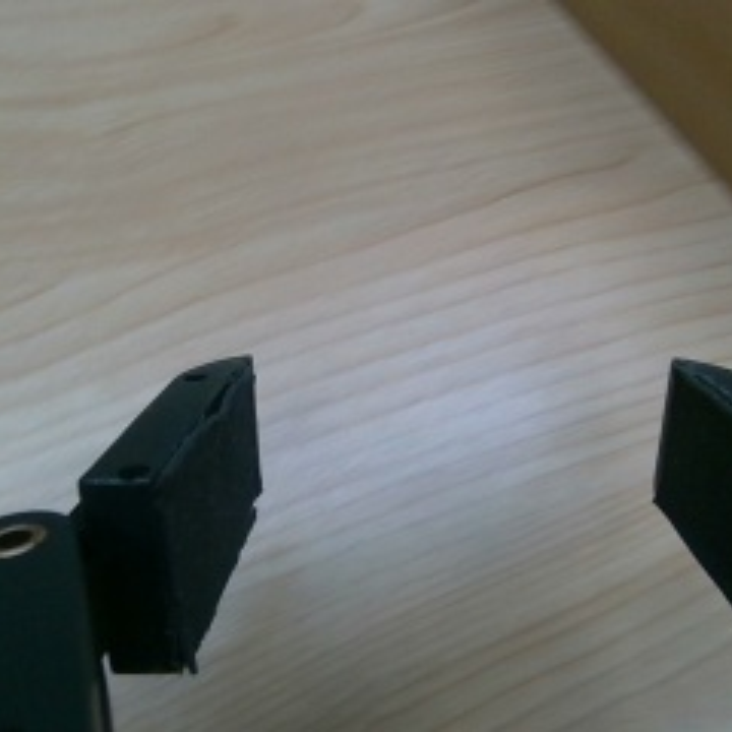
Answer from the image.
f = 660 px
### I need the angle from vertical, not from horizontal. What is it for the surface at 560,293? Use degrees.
90 degrees

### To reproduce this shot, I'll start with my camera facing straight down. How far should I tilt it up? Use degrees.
33 degrees

